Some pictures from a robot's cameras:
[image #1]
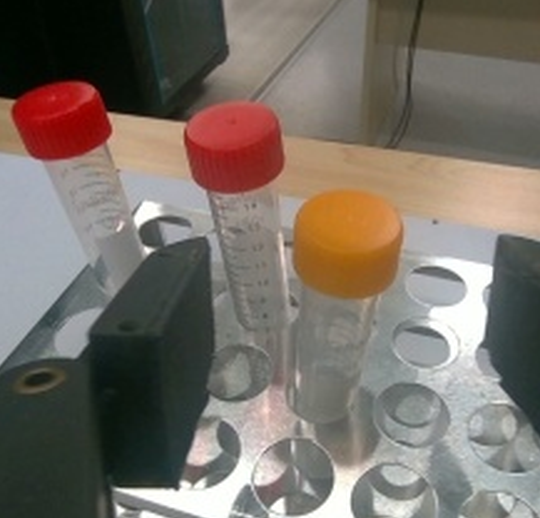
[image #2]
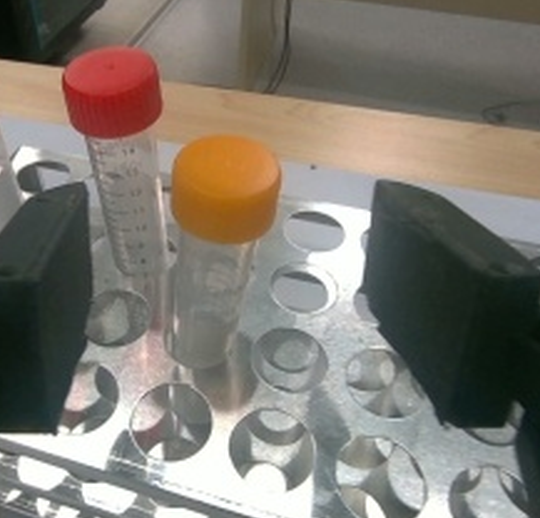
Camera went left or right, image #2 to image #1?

Left.

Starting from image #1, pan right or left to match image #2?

Right.

